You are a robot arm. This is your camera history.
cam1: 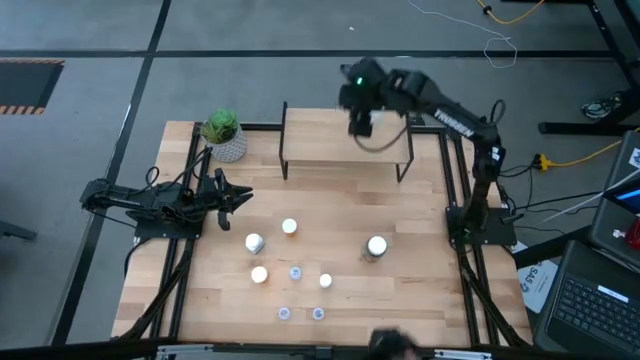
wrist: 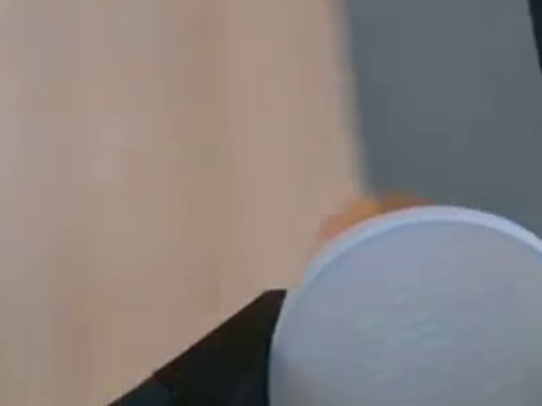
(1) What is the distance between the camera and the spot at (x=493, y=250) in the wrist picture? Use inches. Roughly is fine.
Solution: around 3 in
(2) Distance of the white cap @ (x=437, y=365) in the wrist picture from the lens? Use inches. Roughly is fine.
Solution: around 3 in
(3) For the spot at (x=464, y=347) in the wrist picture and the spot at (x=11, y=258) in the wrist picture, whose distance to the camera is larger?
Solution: the spot at (x=11, y=258) in the wrist picture
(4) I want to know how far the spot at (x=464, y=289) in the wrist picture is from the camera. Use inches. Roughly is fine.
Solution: around 3 in
